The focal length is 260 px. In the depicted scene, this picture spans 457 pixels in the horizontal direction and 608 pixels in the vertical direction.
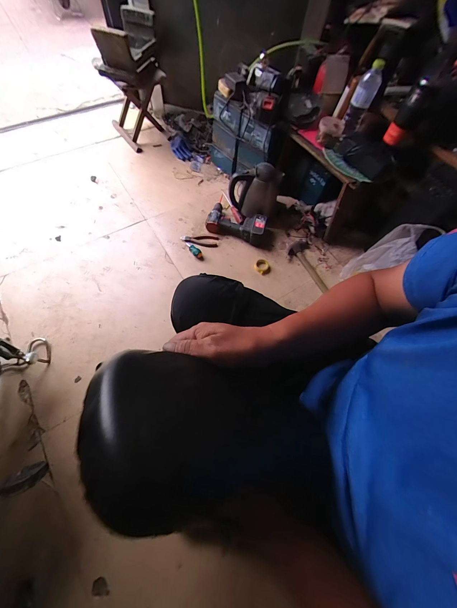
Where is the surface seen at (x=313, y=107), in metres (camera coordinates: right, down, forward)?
(0.345, -0.799, 1.037)

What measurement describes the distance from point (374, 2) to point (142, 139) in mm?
1119

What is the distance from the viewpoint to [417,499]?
0.213 m

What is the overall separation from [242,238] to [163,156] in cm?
65.3

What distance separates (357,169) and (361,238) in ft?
1.121

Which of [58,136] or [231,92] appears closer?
[231,92]

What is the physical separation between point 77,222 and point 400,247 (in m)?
1.249

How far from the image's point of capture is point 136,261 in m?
1.015

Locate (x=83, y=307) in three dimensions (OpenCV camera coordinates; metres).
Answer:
(-0.519, 0.011, 0.914)

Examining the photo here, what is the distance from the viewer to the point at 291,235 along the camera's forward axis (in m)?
1.135

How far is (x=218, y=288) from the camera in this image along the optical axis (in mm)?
431

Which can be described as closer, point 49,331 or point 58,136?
point 49,331

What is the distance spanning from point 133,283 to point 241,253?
443 millimetres

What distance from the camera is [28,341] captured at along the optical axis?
849mm

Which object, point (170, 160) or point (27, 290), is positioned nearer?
point (27, 290)

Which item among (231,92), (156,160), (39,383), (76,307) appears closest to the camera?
(39,383)

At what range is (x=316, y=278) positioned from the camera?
105.5 cm

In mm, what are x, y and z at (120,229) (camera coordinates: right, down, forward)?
(-457, -316, 1085)

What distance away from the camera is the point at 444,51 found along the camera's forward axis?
0.878m

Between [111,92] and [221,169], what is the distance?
0.891 meters

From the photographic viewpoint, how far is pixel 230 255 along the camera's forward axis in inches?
41.56

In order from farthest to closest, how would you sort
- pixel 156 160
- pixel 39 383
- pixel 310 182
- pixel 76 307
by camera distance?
pixel 156 160
pixel 310 182
pixel 76 307
pixel 39 383

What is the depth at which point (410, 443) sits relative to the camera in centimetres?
23.4
